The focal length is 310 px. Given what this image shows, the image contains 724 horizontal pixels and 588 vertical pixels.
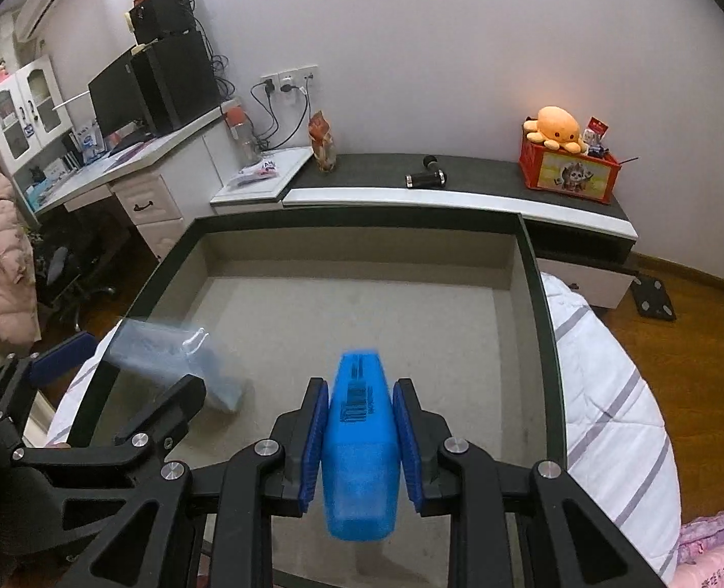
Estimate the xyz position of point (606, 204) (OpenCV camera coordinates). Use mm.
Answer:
(830, -318, 801)

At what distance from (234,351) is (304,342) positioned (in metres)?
0.056

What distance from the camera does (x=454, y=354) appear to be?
0.197 metres

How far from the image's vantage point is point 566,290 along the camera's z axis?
0.223 meters

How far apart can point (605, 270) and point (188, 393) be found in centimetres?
111.6

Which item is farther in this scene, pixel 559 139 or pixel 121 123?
pixel 121 123

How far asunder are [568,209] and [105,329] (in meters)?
2.155

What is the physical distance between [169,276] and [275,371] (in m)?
0.128

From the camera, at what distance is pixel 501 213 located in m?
0.206

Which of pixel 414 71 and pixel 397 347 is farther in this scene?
pixel 414 71

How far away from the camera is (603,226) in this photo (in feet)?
2.397

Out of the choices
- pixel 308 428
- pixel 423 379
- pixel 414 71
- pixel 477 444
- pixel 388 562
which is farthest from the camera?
pixel 414 71

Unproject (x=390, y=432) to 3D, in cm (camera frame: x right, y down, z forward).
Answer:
(0.9, 4.2, 8.9)

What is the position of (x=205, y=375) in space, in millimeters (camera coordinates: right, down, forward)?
(-93, 48, 167)

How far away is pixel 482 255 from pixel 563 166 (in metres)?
0.861

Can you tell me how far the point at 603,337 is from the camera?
7.23 inches

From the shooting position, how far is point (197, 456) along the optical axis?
16.6cm

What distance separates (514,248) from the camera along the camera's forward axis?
21.0 cm

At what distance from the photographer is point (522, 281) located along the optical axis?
0.626ft

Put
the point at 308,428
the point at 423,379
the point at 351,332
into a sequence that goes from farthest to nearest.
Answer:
the point at 351,332, the point at 423,379, the point at 308,428

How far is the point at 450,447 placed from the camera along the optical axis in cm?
7.2

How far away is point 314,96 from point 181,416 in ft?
4.024

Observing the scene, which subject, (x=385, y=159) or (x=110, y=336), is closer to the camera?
(x=110, y=336)
